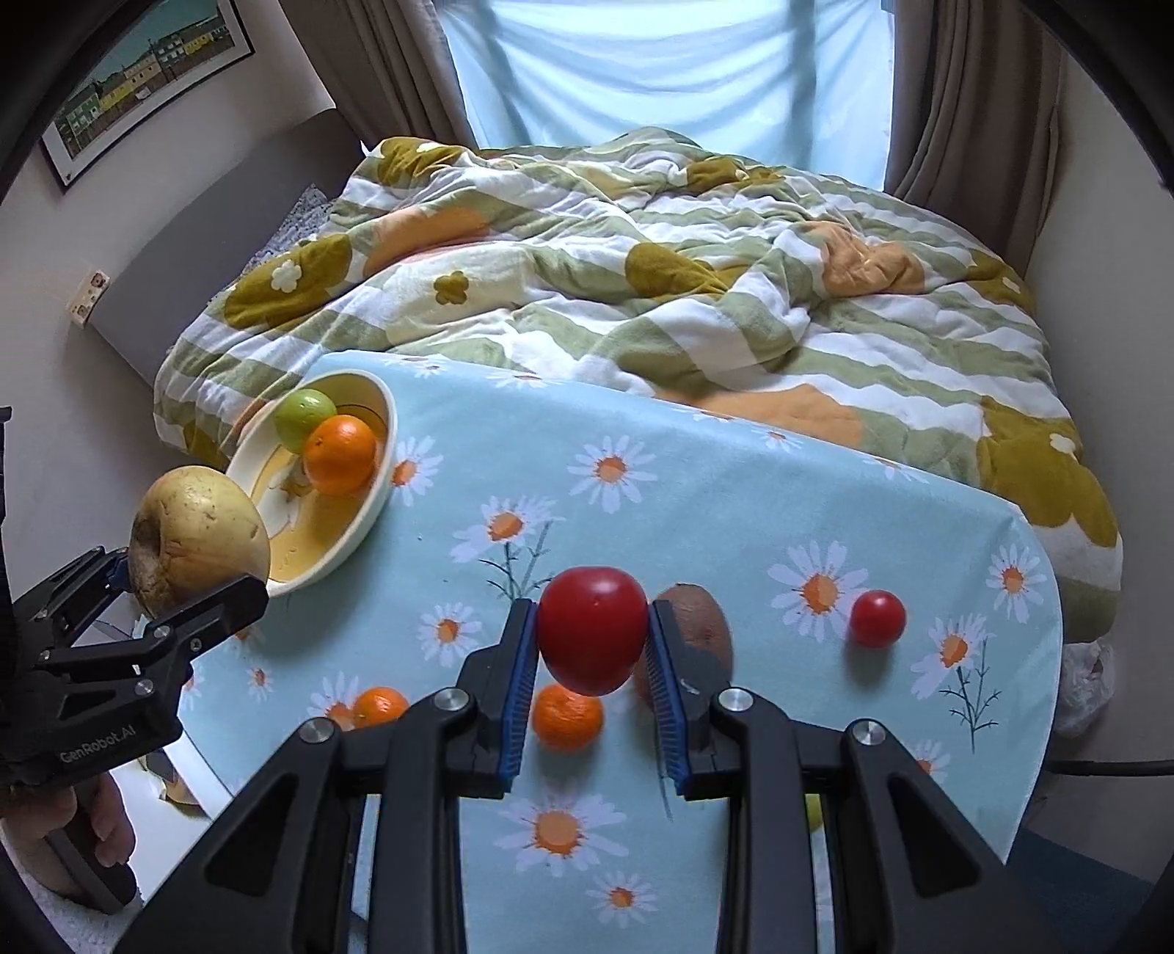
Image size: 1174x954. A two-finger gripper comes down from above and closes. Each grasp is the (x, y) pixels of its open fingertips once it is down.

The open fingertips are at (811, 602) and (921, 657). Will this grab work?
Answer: Yes

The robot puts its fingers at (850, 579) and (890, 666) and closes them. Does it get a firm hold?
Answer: Yes

